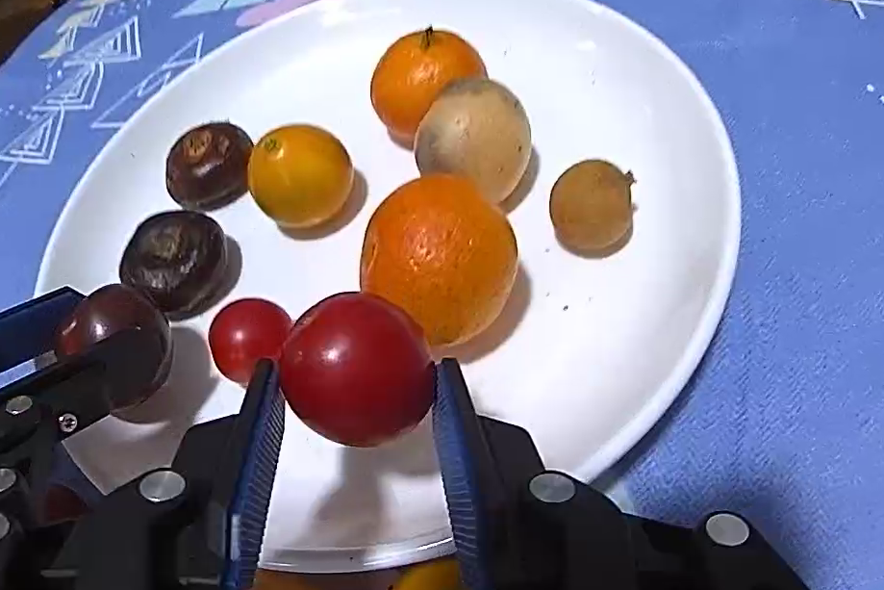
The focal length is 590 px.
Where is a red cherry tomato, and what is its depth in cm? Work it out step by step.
Position in the image: (353, 358)
Endpoints: (327, 299), (384, 441)
Span in pixels = √((384 - 327)² + (441 - 299)²) = 153 px
True span ≈ 3.2 cm
Distance from the camera = focal length · true span / span in pixels = 590 · 3.2 / 153 = 12.3 cm
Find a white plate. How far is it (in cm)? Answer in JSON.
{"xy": [593, 349], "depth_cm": 15.6}
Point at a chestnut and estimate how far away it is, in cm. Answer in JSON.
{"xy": [176, 253], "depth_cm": 20.6}
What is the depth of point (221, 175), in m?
0.24
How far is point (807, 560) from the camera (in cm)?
10.3
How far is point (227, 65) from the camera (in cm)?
28.3
